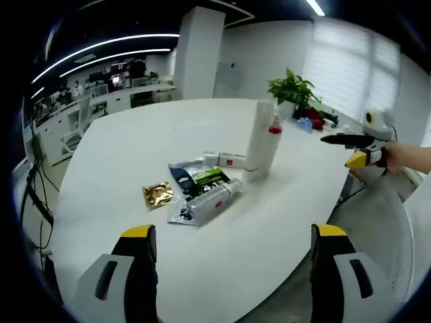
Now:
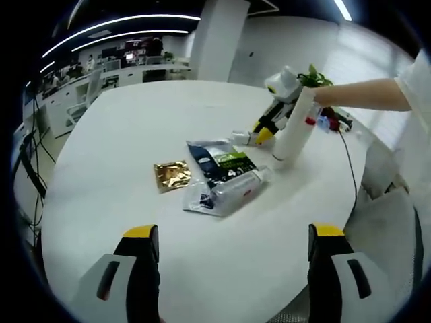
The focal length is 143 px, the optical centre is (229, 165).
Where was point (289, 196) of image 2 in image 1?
[263, 203]
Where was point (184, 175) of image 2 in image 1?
[167, 194]
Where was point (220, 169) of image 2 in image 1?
[197, 186]
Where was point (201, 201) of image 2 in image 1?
[181, 214]
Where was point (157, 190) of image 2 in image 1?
[146, 208]
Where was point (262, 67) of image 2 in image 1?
[245, 77]
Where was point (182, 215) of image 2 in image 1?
[167, 227]
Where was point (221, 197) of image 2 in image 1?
[194, 210]
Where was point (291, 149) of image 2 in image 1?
[260, 159]
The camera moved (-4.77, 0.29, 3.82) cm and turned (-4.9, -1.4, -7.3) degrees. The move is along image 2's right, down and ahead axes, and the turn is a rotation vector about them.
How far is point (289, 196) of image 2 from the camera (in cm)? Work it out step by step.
Match in image 1: (263, 203)
Lens distortion: too large to triangulate
Estimated depth: about 25.7 cm
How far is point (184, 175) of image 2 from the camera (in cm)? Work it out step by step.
Match in image 1: (167, 194)
Lens distortion: too large to triangulate
Estimated depth: about 23.8 cm
